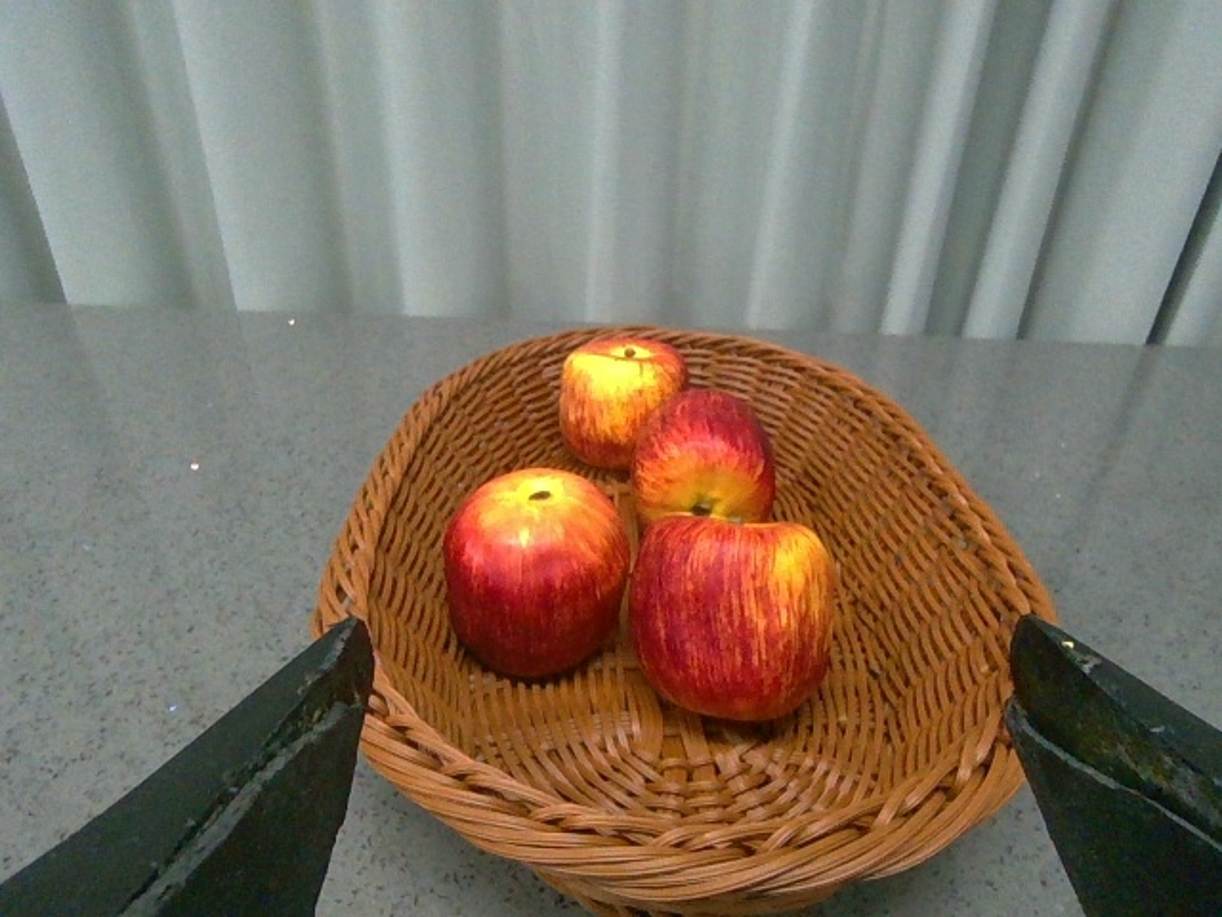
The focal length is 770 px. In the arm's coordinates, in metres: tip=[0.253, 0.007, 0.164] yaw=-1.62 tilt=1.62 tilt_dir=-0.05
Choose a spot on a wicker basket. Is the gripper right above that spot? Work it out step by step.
Wicker basket: at (898, 631)
Where the gripper would land: below the picture
Gap right in the picture ~ 0.106 m
Gap up in the picture ~ 0.149 m
Picture right, in the arm's axes = (cos(yaw), sin(yaw)) = (cos(-1.62), sin(-1.62)) = (-0.049, -0.999)
Picture up, in the arm's axes = (-sin(yaw), cos(yaw)) = (0.999, -0.049)
Move = gap right * picture right + gap up * picture up = 0.106 * (-0.049, -0.999) + 0.149 * (0.999, -0.049) = (0.144, -0.113) m
Target = tip + move = (0.253, 0.007) + (0.144, -0.113) = (0.397, -0.106) m
Distance to move = sqrt(0.144**2 + (-0.113)**2) = 0.183 m
Lined up (within 0.02 m)? 0.183 >= 0.02, so no
